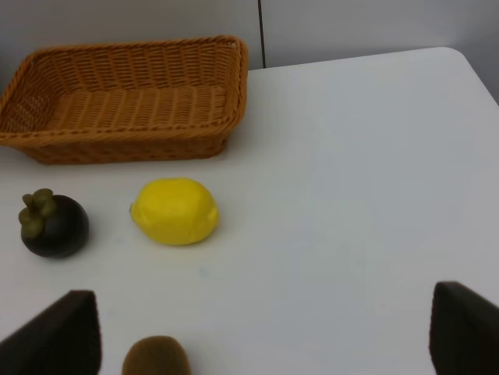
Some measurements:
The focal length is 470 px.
Suppose the lemon and a cup placed at the exact middle of the image trade positions. Which way does the lemon travel, right or left?
1) right
2) left
=> 1
Suppose the image is rotated 180 degrees. Which of the lemon or the brown kiwi would end up nearer the bottom edge?
1) the brown kiwi
2) the lemon
=> 2
